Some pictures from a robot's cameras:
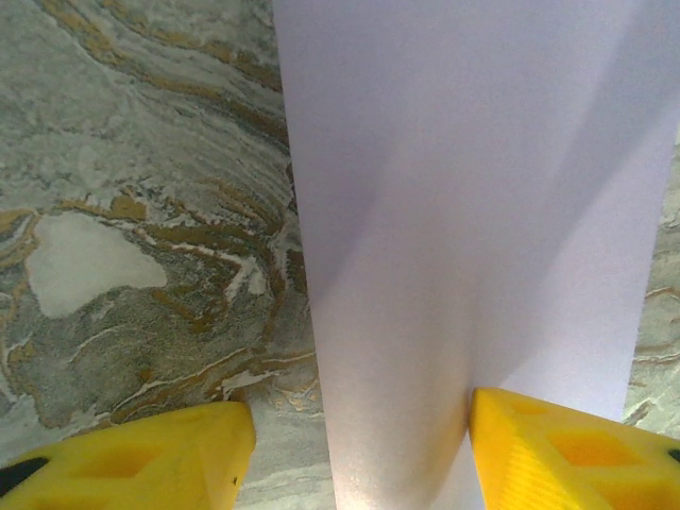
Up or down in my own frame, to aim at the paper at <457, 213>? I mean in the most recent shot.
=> Should be up.
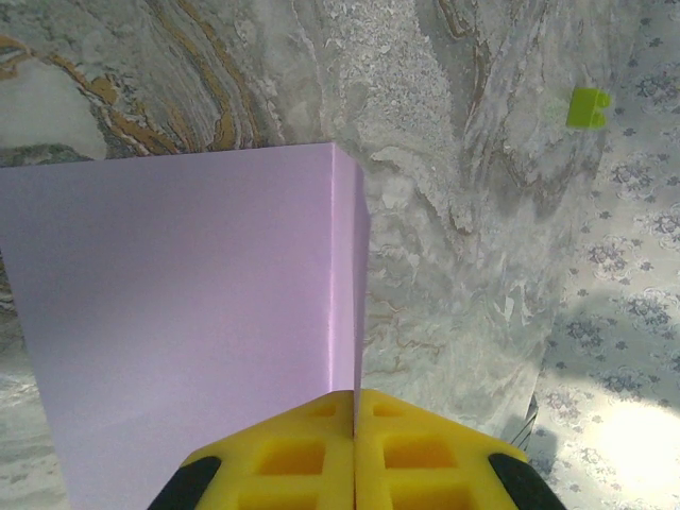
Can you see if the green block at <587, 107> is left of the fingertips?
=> No
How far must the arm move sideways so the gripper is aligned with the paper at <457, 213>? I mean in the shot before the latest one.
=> 2.2 cm to the right, roughly.
